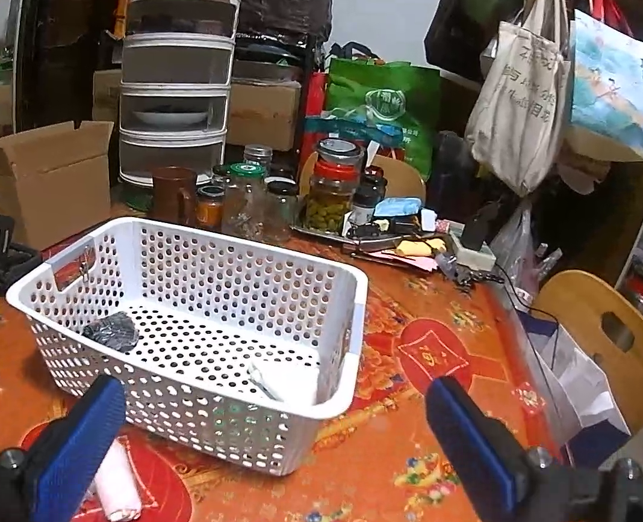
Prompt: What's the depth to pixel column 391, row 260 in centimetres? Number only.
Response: 75.7

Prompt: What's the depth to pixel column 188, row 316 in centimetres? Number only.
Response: 48.0

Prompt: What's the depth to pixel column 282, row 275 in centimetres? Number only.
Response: 44.1

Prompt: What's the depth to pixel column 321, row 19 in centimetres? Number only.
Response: 115.5

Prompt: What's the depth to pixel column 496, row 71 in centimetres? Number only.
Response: 81.0

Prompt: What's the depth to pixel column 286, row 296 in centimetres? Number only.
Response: 45.0

